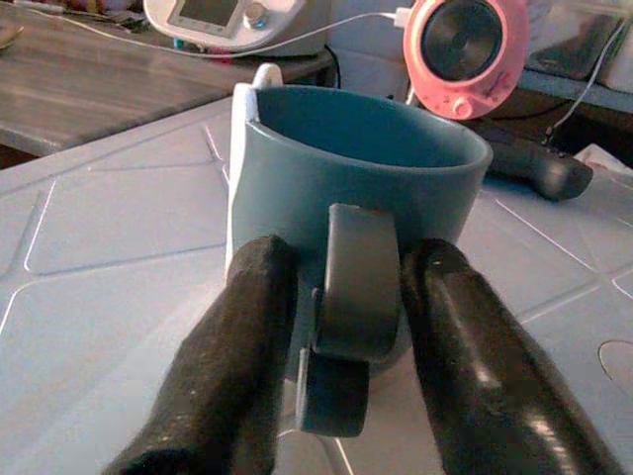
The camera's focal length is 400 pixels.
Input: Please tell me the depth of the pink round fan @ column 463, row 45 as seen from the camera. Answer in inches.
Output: Approximately 16 in.
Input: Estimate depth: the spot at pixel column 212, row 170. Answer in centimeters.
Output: It's roughly 29 cm from the lens.
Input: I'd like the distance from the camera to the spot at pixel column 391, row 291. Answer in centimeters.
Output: Estimated at 8 cm.
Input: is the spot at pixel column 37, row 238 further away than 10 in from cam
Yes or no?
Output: no
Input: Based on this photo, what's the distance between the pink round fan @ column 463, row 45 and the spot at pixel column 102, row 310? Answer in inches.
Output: Around 16 in.
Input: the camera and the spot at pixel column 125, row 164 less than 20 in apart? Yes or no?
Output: yes
